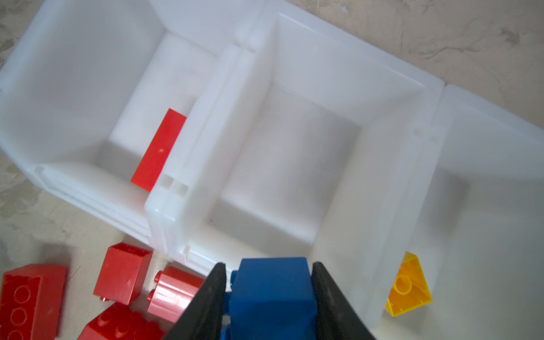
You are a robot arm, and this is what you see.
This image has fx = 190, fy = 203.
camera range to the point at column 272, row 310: 2.8 in.
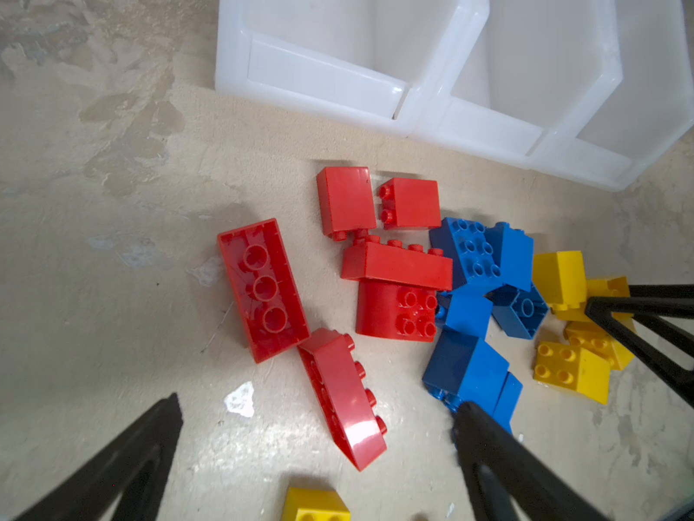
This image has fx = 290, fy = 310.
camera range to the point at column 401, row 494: 7.9 in.
